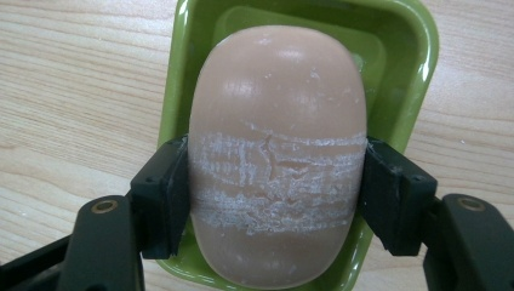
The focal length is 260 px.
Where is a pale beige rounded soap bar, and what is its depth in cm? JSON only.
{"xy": [277, 127], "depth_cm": 7.2}
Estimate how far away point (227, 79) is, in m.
0.074
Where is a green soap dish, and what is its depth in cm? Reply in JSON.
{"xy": [384, 28], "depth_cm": 9.9}
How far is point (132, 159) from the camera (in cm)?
14.3
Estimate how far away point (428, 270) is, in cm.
6.8
